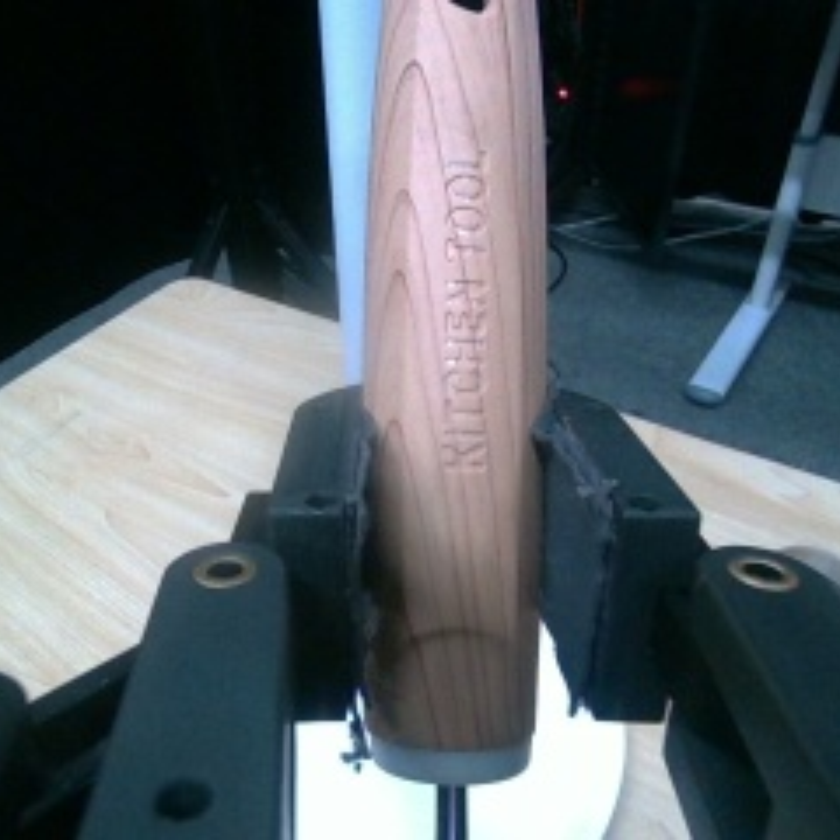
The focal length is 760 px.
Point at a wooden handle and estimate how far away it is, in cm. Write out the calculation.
Location: (453, 292)
Edges: (365, 392), (544, 392)
Apparent size = 544 - 365 = 179 px
True size ~ 2.3 cm
Depth = focal length * true size / apparent size = 760 * 2.3 / 179 = 9.8 cm
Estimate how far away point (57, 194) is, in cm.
142.4
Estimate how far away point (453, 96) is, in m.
0.09
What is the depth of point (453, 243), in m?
0.09
